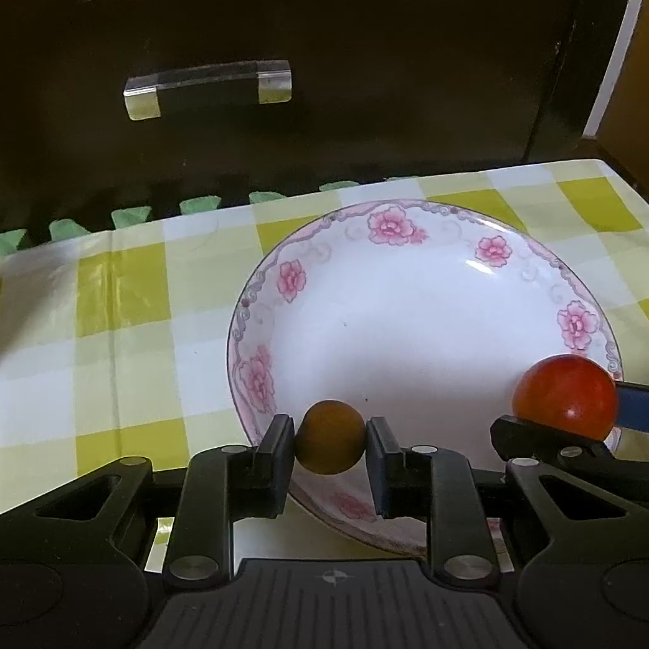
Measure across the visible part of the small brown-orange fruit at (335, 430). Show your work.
True span ≈ 2.5 cm
Endpoints: (315, 473), (348, 404)
Span in pixels = √((348 - 315)² + (473 - 404)²) = 76 px
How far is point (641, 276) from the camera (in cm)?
26.4
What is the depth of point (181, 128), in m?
0.242
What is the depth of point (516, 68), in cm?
25.1
